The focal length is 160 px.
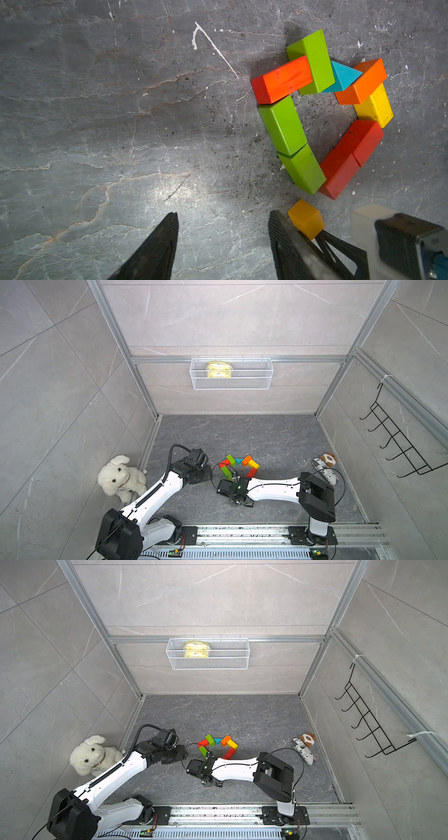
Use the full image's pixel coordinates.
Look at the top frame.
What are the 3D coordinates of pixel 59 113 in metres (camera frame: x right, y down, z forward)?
(-0.143, -0.018, 0.137)

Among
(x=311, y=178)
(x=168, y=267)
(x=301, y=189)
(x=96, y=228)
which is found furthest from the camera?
(x=301, y=189)

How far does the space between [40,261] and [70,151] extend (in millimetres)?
101

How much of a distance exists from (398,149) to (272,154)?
0.278m

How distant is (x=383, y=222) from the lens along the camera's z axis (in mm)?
118

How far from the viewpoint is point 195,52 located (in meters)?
0.164

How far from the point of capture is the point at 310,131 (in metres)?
0.225

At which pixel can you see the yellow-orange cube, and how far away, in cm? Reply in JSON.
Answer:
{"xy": [306, 218], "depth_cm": 20.7}

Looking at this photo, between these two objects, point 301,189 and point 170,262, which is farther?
point 301,189

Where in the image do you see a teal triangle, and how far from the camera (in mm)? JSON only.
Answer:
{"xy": [344, 75], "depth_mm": 193}

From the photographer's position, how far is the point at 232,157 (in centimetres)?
19.2

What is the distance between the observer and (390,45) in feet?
0.835

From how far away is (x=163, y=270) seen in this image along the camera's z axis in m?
0.082

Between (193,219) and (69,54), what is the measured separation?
193mm

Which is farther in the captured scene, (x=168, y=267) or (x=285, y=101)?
(x=285, y=101)

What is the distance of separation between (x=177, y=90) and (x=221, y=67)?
54 millimetres

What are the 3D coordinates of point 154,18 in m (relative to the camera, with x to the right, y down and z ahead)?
(-0.066, -0.104, 0.149)

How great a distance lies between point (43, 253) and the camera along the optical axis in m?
0.146

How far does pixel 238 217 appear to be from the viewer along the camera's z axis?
20.5cm
